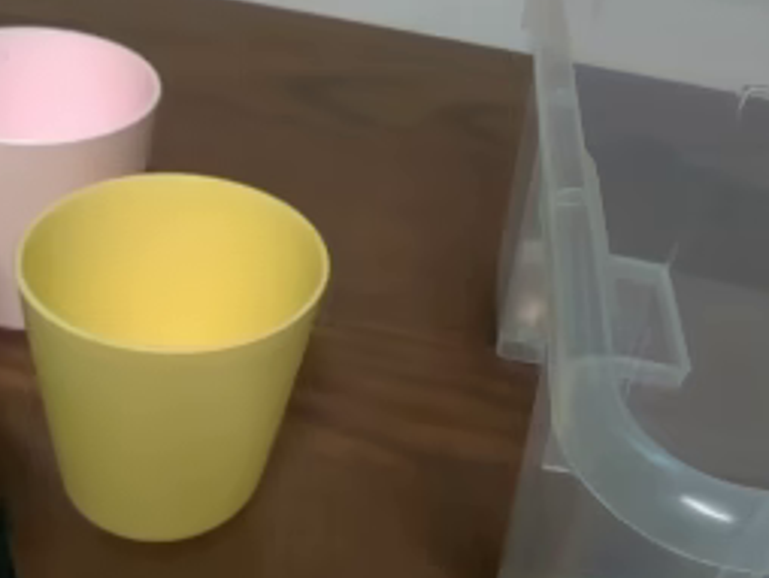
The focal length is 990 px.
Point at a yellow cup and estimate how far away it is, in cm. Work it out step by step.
Pixel: (174, 267)
Endpoints: (88, 518), (202, 176)
Size in the image = √((202 − 88)² + (518 − 176)²) = 360 px
Physical size ≈ 10.0 cm
Distance = focal length × physical size ÷ size in the image = 990 × 10.0 ÷ 360 = 27.5 cm
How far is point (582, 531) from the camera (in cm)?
18.9
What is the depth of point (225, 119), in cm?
48.1
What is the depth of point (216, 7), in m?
0.586
